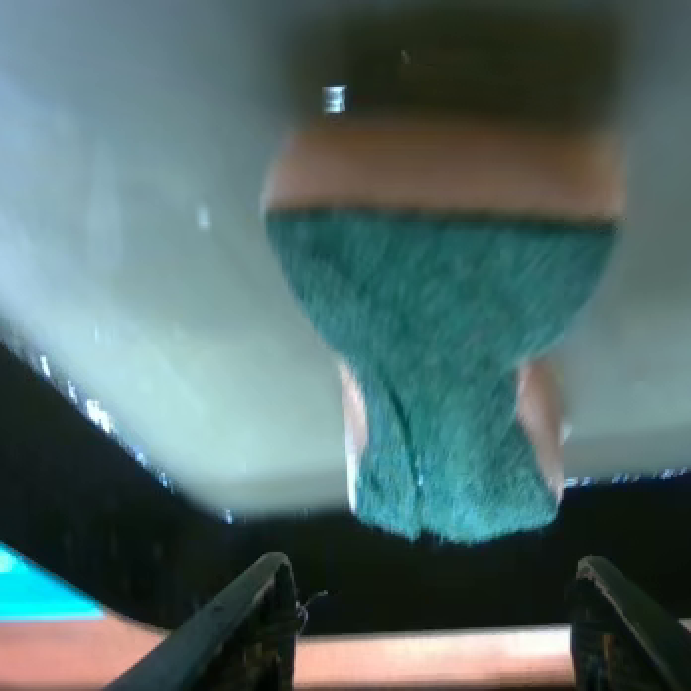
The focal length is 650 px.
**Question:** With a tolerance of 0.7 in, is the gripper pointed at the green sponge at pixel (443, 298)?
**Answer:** No

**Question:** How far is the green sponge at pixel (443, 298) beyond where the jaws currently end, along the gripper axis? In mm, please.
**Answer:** 20

